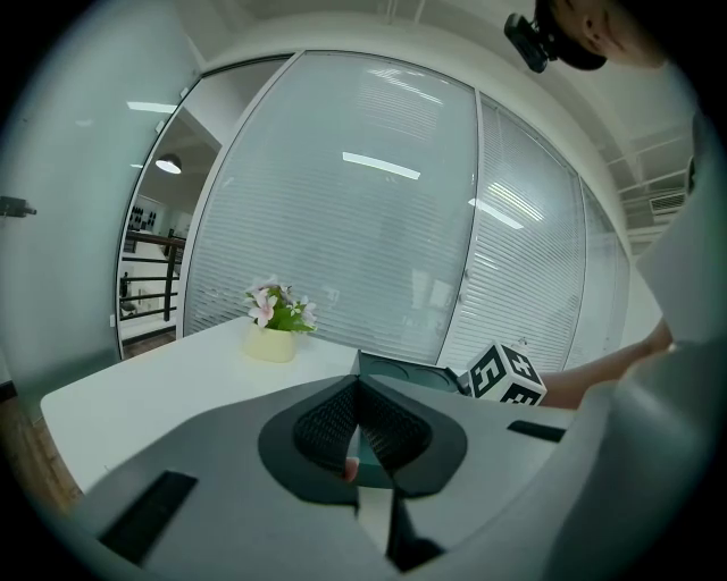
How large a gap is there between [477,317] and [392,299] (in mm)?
383

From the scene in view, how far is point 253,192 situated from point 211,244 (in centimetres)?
27.5

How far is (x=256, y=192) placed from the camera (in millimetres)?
557

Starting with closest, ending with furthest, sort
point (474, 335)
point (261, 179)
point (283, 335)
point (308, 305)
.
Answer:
1. point (283, 335)
2. point (308, 305)
3. point (261, 179)
4. point (474, 335)

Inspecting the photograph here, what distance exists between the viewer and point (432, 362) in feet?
2.087

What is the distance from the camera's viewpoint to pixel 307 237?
58.2cm

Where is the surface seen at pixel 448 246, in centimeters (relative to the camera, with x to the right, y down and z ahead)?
(33.3, -16.9, 61.4)

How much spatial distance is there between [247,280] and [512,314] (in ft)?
3.790

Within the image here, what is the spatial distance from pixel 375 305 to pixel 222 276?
2.021 ft

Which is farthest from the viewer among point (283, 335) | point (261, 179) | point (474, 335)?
point (474, 335)

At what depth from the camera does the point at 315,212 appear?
1.897ft

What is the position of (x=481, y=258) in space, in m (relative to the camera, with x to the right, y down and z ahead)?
(0.492, -0.134, 0.621)

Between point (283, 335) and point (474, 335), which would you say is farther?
point (474, 335)

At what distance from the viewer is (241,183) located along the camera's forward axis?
54.9 centimetres

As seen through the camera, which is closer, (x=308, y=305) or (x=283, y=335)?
(x=283, y=335)

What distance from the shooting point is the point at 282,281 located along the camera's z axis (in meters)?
0.586

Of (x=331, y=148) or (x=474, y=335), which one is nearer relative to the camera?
(x=331, y=148)

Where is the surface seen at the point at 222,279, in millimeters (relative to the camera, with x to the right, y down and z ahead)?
(-558, -42, 569)

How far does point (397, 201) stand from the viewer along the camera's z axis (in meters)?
0.593

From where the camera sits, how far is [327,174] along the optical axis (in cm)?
57.1

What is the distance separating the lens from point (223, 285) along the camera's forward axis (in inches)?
22.47

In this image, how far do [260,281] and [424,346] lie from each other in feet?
1.985

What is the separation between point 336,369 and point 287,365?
0.128 metres
